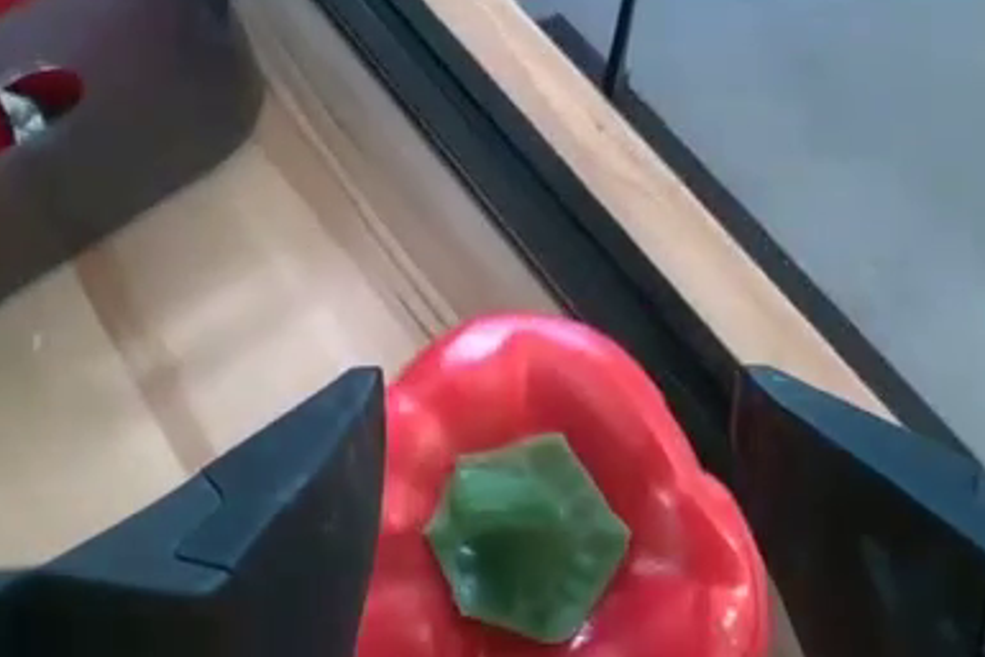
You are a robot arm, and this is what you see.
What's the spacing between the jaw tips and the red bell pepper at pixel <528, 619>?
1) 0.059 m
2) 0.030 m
2
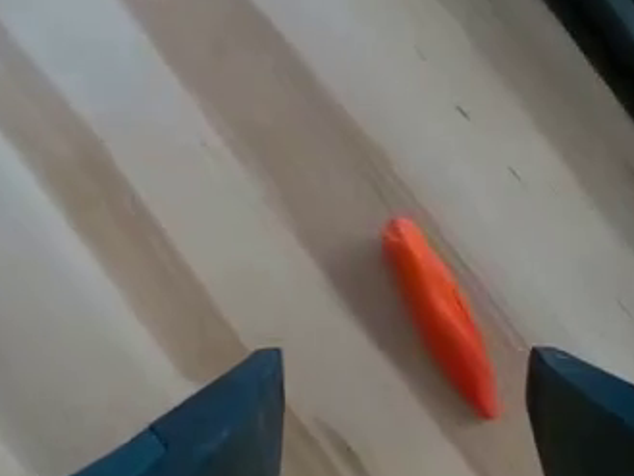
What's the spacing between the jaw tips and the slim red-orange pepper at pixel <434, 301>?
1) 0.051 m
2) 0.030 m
1
